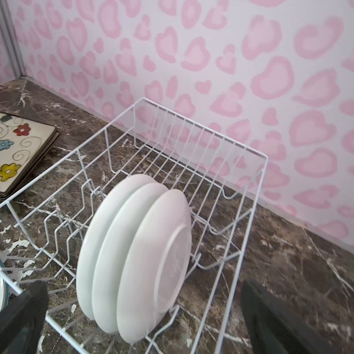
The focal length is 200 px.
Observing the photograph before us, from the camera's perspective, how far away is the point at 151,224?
0.23 metres

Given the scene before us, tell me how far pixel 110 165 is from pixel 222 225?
0.29 metres

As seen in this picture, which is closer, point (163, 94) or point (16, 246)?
point (16, 246)

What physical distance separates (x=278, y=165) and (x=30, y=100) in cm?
74.0

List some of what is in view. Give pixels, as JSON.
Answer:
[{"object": "white wire dish rack", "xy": [198, 125]}]

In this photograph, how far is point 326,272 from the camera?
0.48 m

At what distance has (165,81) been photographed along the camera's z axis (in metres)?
0.50

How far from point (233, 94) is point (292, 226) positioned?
1.068ft

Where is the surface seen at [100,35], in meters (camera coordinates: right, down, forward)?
(-0.201, -0.344, 0.487)

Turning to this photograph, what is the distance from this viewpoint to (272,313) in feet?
0.26

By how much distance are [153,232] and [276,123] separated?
1.230 ft

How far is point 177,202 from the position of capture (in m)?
0.28

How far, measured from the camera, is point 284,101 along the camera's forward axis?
439 millimetres

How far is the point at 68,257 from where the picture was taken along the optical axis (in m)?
0.33

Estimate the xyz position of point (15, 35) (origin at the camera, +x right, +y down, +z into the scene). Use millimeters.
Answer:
(-544, -446, 581)

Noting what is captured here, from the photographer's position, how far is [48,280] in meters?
0.30

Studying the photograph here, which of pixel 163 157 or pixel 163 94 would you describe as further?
pixel 163 157

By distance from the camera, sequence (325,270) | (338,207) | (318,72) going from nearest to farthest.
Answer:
(318,72)
(325,270)
(338,207)
